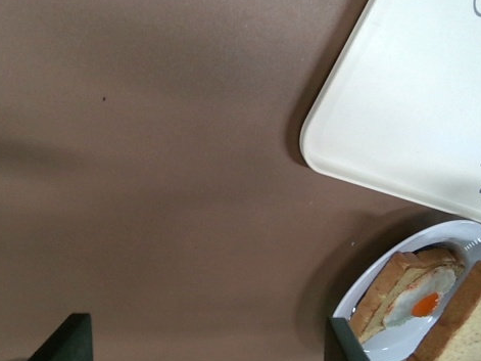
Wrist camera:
gripper too close to the egg-topped slice near (419, 301). which way should it move sideways, left or right? left
i want the plate near (461, 240) where the egg-topped slice near (419, 301) is. how far left/right, up/down and forward/back in camera terms? (Unit: mm) left by 49 mm, down by 59 mm, back by 11 mm
